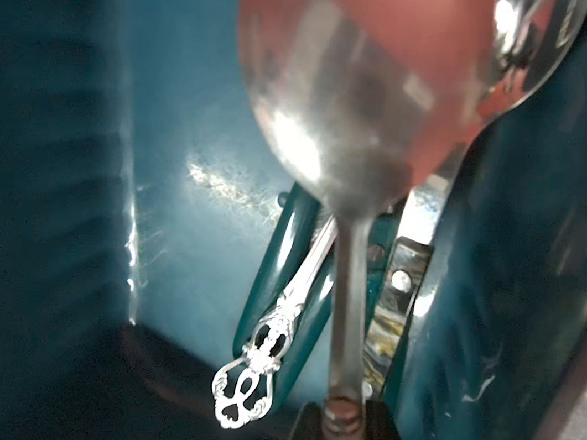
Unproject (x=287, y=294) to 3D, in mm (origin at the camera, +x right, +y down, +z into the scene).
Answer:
(-1, 26, 141)

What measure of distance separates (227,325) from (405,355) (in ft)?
0.26

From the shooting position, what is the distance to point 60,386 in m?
0.16

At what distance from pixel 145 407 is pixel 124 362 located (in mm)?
22

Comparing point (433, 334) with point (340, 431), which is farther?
point (433, 334)

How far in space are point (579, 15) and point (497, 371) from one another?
8.8 centimetres

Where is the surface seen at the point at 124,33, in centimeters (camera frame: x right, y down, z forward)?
(-5.9, -6.2, 14.2)

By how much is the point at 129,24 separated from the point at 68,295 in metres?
0.10

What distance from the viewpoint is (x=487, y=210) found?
11.2cm

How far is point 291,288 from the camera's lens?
14.0cm

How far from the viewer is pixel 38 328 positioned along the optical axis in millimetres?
147

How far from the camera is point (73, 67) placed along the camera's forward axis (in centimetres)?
13.0

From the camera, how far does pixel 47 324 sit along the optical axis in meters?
0.15

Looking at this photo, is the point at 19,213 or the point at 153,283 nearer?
the point at 19,213

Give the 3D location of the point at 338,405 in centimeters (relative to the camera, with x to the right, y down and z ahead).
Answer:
(1.0, 3.6, 7.8)

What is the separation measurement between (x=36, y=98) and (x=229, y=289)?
0.296 ft

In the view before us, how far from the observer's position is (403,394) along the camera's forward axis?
151 mm

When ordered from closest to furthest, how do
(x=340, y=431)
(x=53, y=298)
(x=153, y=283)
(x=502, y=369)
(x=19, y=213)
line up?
(x=340, y=431) → (x=502, y=369) → (x=19, y=213) → (x=53, y=298) → (x=153, y=283)

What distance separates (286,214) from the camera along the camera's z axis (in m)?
0.14

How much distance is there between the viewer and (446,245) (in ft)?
0.41

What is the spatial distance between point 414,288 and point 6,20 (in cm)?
13.4

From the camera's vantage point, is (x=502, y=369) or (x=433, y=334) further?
(x=433, y=334)

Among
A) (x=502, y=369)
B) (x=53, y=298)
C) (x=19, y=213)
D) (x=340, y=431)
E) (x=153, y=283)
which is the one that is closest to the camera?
(x=340, y=431)
